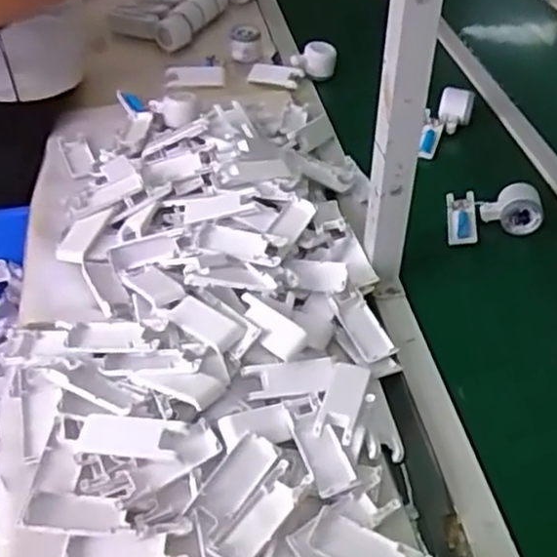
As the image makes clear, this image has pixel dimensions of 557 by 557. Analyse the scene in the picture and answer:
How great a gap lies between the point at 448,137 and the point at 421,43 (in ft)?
1.589

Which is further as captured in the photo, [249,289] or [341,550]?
[249,289]

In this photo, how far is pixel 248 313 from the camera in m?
0.743

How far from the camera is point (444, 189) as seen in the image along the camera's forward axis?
0.969 meters

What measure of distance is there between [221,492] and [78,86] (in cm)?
72.8

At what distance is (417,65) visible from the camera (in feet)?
2.146

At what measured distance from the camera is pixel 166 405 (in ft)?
2.210

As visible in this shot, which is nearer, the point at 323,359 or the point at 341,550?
the point at 341,550

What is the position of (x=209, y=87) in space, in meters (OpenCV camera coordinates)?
(-0.113, -0.322, 1.152)

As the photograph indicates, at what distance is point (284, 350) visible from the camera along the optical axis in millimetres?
718

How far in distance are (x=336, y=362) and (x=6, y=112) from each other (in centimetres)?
62.5

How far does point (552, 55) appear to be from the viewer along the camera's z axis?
1.612 meters

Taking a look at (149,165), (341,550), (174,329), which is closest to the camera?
(341,550)

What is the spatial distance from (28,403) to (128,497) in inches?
5.69

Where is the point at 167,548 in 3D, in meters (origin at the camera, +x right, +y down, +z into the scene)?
(-0.094, 0.233, 0.620)

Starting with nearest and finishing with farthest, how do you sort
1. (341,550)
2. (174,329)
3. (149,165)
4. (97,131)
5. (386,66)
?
(341,550)
(386,66)
(174,329)
(149,165)
(97,131)

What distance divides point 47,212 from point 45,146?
0.139 m

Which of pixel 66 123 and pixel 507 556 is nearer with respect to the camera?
pixel 507 556

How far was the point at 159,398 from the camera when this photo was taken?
2.229ft

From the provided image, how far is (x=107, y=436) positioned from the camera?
0.666 m

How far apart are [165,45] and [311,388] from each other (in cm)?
77.3

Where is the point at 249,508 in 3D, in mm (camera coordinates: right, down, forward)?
(-23, 202, 621)

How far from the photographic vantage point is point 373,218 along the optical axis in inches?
31.83
